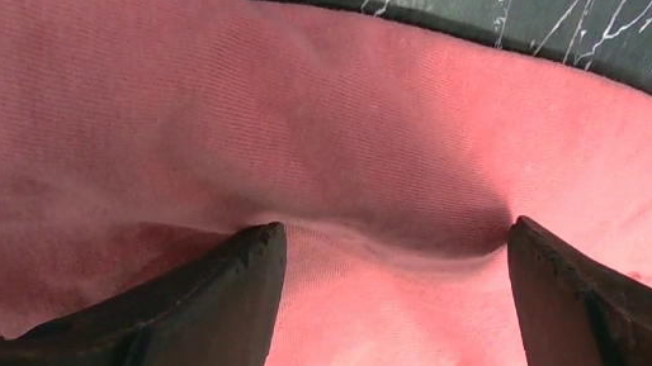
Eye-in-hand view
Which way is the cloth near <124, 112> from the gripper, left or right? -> left
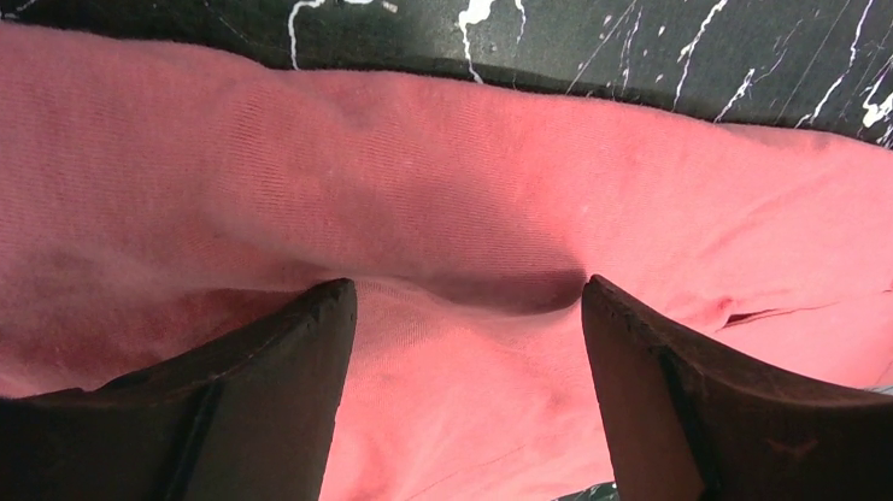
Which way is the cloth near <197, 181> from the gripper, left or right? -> left
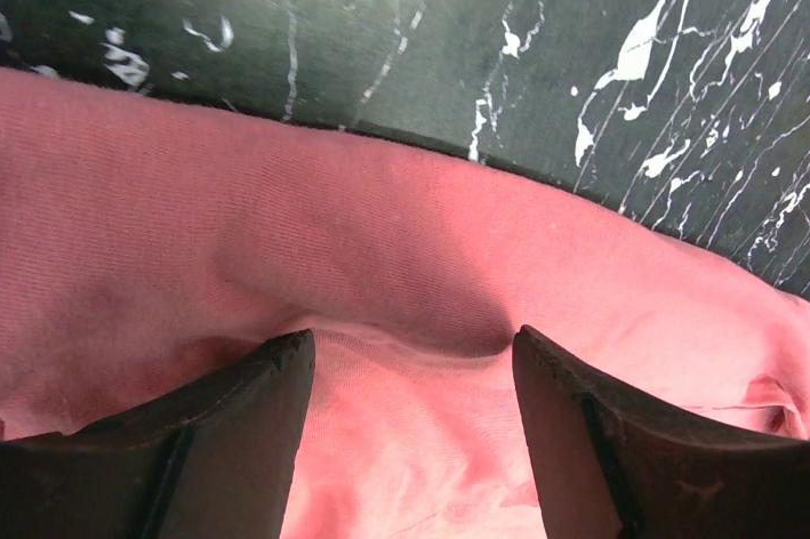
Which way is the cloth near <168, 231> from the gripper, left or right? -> left
